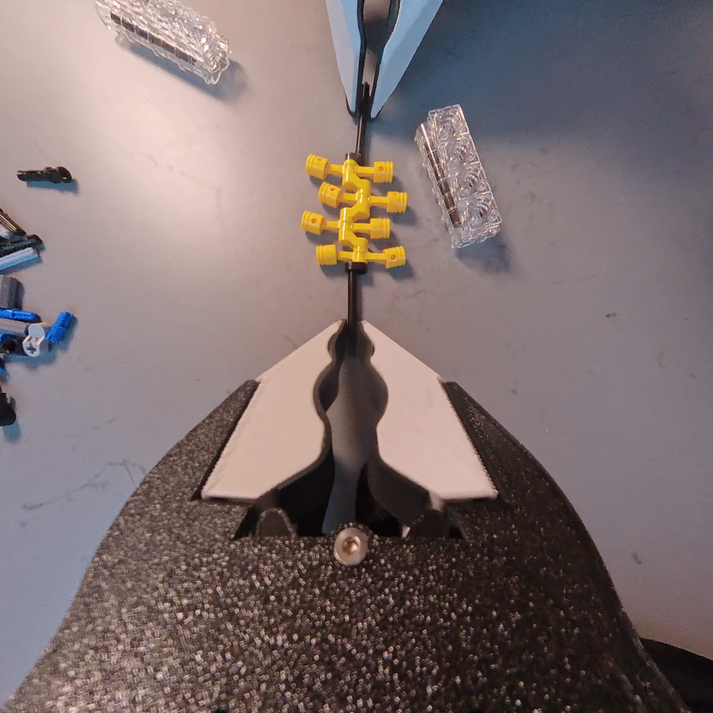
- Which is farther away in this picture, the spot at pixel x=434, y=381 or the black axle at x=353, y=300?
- The black axle at x=353, y=300.
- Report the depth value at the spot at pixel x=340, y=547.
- Approximately 5.4 cm.
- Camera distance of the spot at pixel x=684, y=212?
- Approximately 16.8 cm.
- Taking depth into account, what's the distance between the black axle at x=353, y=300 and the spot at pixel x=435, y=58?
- Approximately 15.3 cm.
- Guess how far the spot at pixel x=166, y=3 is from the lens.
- Approximately 14.9 cm.
